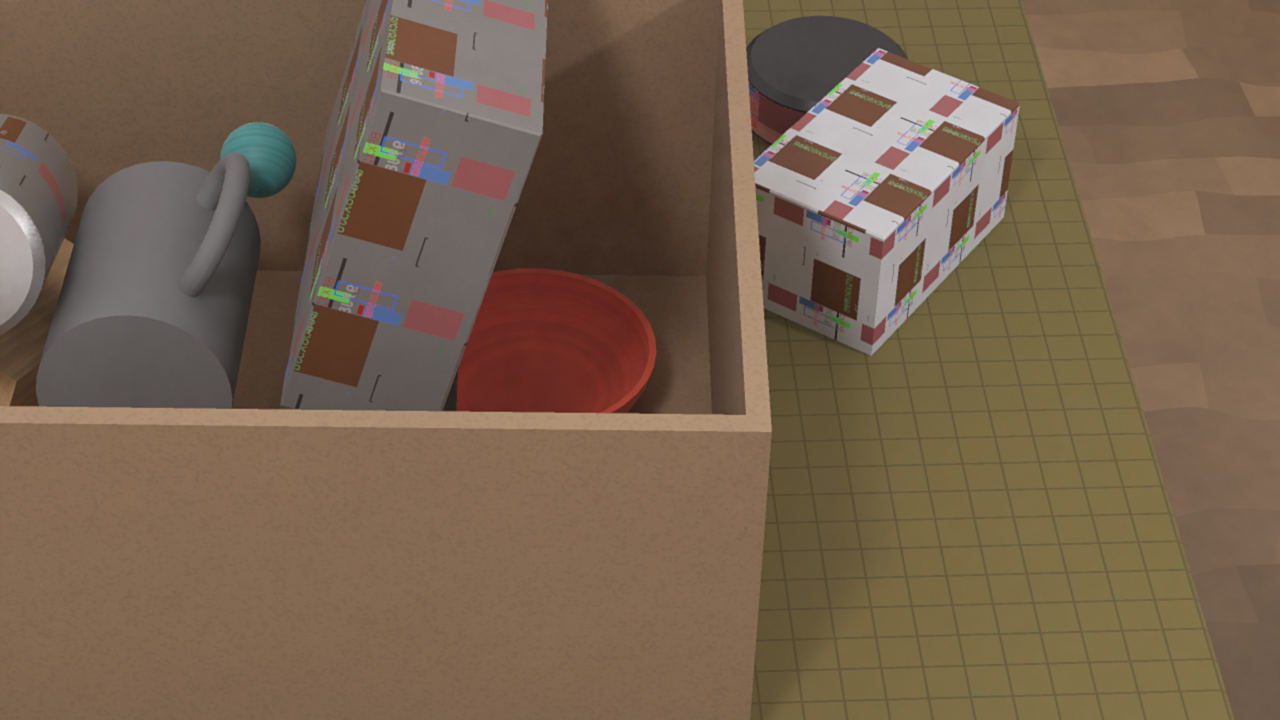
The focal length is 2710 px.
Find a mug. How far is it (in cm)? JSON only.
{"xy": [156, 291], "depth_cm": 104.8}
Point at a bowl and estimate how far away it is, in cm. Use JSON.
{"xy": [554, 347], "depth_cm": 123.3}
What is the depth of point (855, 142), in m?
1.255
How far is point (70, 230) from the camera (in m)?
1.263
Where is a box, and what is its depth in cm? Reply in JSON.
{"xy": [414, 199], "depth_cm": 98.0}
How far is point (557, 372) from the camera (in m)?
1.222
